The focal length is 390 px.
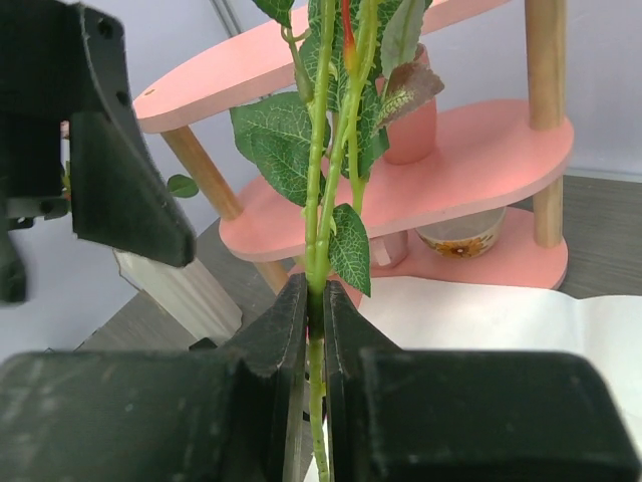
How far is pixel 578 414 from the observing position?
3.1cm

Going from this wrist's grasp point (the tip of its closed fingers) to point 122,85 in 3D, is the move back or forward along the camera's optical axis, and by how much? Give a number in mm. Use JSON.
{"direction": "forward", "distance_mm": 27}

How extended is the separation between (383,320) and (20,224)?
0.395 metres

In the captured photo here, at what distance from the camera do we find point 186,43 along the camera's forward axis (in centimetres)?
82.1

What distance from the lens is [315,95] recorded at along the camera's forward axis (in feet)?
0.385

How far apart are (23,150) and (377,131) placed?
154 mm

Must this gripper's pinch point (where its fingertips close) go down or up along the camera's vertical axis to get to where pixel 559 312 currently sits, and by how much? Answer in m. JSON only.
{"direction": "down", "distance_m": 0.062}

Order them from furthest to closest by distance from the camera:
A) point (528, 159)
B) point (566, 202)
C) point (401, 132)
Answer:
1. point (566, 202)
2. point (401, 132)
3. point (528, 159)

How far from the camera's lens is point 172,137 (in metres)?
0.405

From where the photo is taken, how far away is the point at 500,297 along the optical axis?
1.495 ft

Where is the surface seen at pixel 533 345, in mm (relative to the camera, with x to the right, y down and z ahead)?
(226, 113, 418)

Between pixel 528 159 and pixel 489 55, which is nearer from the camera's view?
pixel 528 159

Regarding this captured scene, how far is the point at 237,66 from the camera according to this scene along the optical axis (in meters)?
0.329

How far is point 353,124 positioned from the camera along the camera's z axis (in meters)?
0.122

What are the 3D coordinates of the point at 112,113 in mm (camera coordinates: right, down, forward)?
(-88, -53, 164)

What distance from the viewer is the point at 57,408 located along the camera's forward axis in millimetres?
31

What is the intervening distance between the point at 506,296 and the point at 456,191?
0.167 meters

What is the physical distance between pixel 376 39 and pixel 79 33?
5.17 inches

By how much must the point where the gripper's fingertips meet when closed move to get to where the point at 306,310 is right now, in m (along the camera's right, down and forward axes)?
(-0.002, 0.004, -0.026)

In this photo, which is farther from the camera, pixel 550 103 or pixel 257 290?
pixel 257 290

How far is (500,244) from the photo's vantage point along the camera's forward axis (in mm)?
508

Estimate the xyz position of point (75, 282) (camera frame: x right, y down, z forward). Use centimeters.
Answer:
(-49.6, 8.4, 78.3)

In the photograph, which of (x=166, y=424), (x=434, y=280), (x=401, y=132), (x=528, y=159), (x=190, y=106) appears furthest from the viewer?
(x=434, y=280)

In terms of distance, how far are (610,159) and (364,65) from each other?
618 millimetres

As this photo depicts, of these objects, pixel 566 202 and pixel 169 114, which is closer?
pixel 169 114

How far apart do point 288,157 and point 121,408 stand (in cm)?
10.9

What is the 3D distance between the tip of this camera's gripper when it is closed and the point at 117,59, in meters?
0.139
